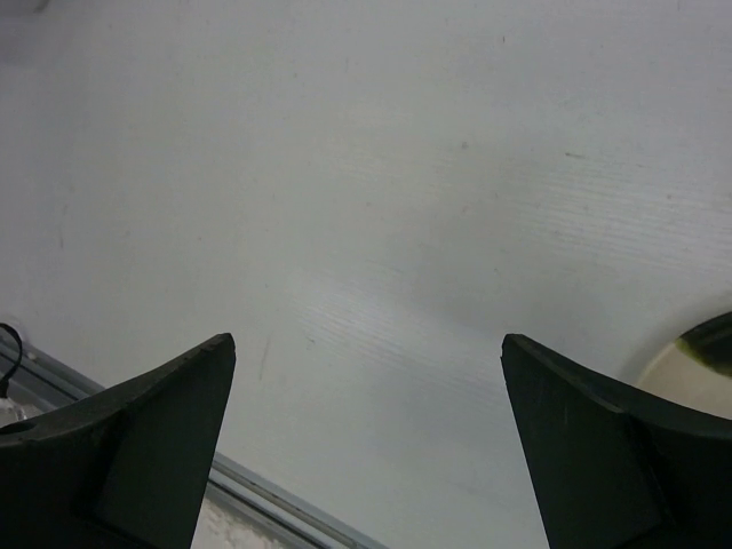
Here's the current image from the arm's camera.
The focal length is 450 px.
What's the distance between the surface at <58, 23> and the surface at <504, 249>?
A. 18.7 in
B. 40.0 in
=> A
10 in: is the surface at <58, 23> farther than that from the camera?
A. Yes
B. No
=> A
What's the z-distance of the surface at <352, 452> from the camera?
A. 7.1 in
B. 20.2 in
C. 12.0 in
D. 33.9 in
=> C
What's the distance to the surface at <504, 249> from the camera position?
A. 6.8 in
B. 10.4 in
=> B
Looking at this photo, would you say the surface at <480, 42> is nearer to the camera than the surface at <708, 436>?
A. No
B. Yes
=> A
